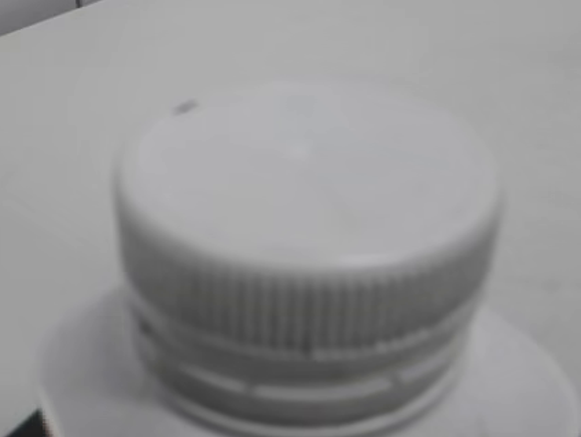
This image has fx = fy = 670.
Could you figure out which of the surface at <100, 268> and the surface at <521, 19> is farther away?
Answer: The surface at <521, 19>
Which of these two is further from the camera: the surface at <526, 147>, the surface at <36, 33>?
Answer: The surface at <36, 33>
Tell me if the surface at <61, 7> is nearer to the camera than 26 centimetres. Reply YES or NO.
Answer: NO
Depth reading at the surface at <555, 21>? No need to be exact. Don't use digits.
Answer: Forty-three centimetres
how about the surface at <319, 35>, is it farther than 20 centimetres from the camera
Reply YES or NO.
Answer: YES
